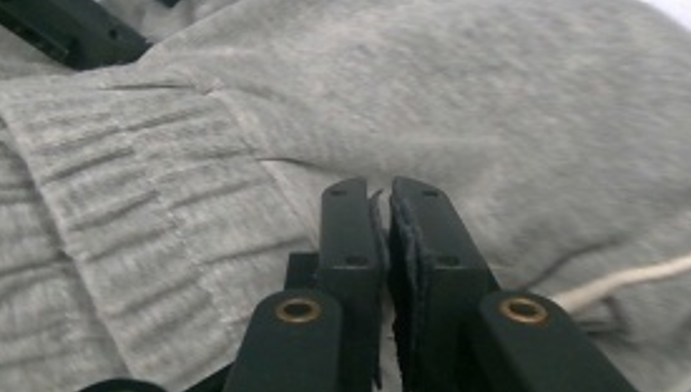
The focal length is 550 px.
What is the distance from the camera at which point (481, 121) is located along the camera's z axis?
0.578 ft

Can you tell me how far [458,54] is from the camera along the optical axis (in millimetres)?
183

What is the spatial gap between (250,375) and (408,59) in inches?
5.63

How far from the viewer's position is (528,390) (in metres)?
0.06

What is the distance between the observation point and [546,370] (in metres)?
0.06

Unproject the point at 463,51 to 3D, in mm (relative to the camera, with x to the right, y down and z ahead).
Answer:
(39, -48, 183)

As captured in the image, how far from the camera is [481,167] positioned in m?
0.17

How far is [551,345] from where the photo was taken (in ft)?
0.22

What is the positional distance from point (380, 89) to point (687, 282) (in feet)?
0.34

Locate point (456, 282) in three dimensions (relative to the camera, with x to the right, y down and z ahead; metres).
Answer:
(0.016, 0.013, 0.081)

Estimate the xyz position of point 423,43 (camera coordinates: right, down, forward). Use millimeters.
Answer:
(26, -51, 185)

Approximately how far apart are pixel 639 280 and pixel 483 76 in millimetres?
80

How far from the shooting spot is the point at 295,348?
0.220 ft

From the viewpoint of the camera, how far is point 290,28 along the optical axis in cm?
19.8

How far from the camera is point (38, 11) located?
153 millimetres
